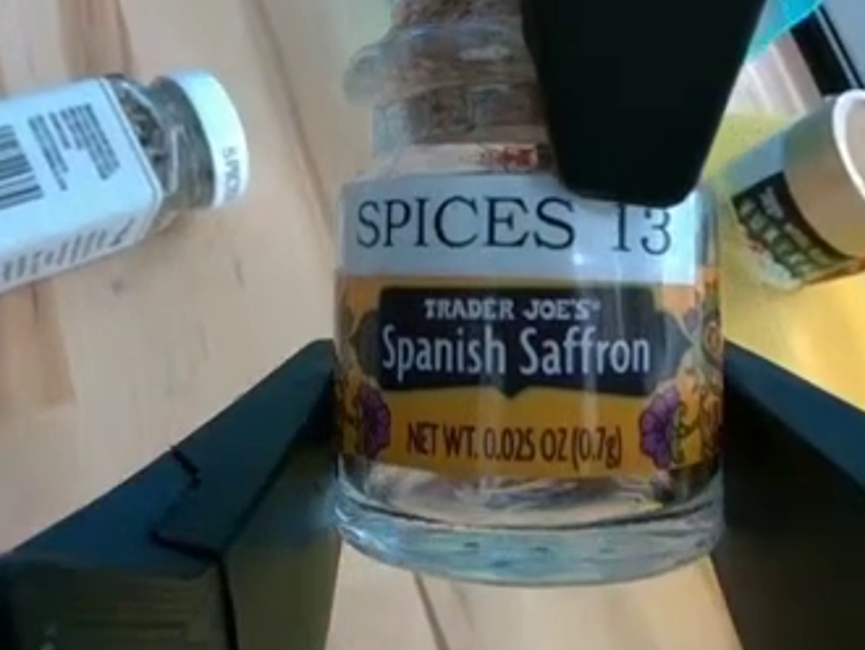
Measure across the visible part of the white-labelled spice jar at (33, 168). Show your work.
Real span ≈ 5.3 cm
Opposite edges: (13, 94), (62, 271)
Span in the image = √((62 − 13)² + (271 − 94)²) = 184 px
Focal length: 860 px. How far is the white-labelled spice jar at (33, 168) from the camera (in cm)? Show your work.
Distance from the camera = focal length × real span ÷ span in the image = 860 × 5.3 ÷ 184 = 24.8 cm
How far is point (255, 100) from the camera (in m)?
0.343
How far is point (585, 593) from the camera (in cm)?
32.9
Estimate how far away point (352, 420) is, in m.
0.084
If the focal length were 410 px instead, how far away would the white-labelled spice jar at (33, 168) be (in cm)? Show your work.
Distance from the camera = focal length × real span ÷ span in the image = 410 × 5.3 ÷ 184 = 11.8 cm
